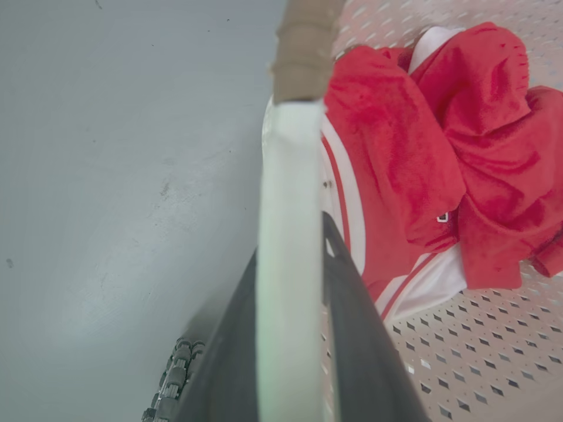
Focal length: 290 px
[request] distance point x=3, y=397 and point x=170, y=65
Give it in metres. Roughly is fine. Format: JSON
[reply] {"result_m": 0.57}
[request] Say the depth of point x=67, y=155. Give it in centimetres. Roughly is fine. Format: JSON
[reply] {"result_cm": 44}
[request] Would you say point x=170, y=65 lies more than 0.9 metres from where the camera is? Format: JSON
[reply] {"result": false}
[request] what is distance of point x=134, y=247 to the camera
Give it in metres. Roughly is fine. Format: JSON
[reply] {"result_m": 0.46}
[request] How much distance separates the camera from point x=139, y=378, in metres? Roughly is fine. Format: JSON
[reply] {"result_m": 0.46}
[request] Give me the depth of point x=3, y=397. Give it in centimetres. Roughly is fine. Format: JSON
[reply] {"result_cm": 45}
